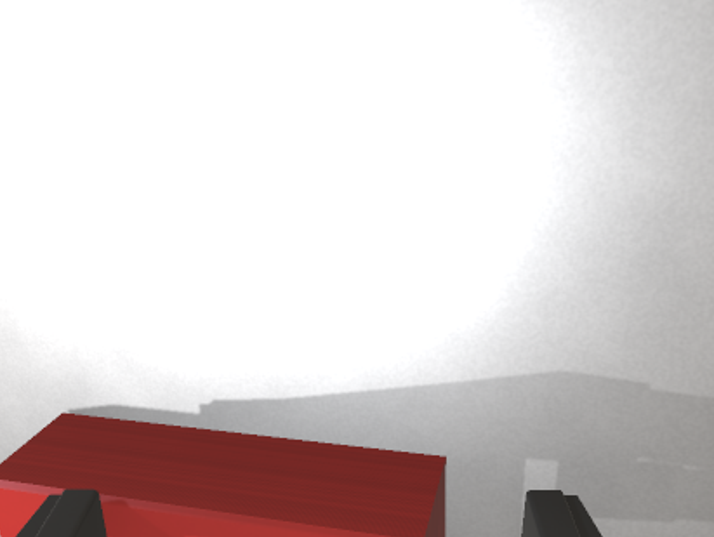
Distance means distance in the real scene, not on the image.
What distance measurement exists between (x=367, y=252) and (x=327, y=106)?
0.086 feet

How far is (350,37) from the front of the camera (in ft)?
0.397

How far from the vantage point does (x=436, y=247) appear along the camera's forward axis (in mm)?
129

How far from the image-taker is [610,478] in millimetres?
135

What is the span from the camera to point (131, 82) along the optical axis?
0.438ft

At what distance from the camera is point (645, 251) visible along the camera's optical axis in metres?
0.120

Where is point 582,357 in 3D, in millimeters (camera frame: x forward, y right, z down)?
(128, 40, 16)

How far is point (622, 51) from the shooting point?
111 millimetres

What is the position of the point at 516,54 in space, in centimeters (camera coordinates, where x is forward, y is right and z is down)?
(11.5, 2.5, -3.3)

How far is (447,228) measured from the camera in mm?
127

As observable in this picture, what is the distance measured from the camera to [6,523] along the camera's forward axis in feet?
0.465

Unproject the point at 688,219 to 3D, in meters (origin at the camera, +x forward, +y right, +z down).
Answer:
(0.116, 0.053, -0.008)

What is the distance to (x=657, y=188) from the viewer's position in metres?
0.116
